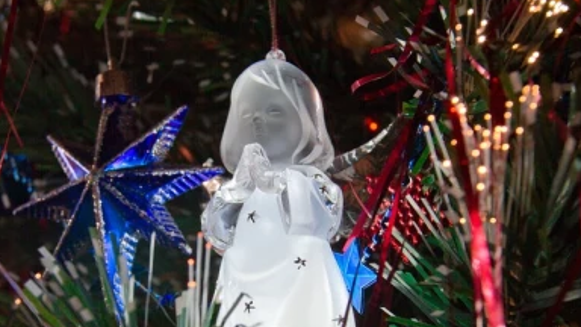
### Can I get the width of the blue ornament @ (x=120, y=194)? In m, please.
0.048 metres.

### Not the pixel distance, the real one: how far is the white angel ornament @ (x=283, y=285) from the blue ornament @ (x=120, y=194)? In m, please.
0.054 metres.

